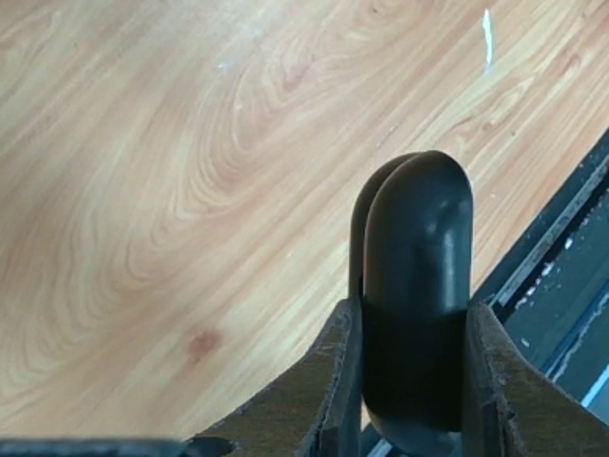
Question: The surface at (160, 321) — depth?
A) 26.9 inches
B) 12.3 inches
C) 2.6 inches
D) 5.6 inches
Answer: B)

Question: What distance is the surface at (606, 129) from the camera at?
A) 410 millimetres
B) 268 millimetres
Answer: A)

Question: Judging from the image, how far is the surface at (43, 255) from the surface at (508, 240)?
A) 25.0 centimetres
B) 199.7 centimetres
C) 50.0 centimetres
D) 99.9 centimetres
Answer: A)

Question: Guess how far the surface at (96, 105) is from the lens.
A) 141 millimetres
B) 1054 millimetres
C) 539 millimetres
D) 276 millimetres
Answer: D)

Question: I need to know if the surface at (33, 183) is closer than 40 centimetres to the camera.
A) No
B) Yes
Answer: B)

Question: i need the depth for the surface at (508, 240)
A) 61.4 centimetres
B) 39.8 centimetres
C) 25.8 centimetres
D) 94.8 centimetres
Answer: B)

